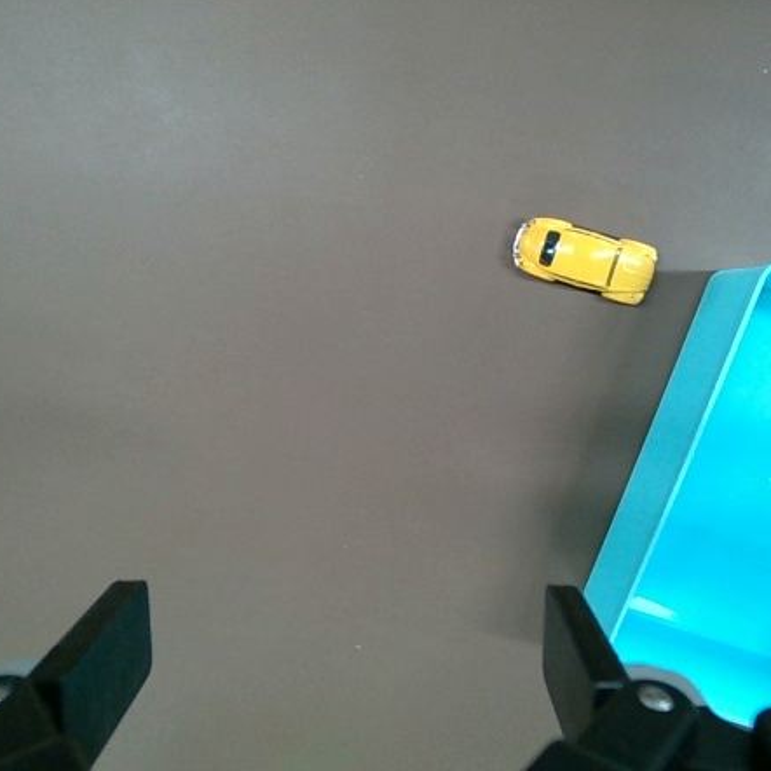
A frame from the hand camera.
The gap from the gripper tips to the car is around 0.396 m.
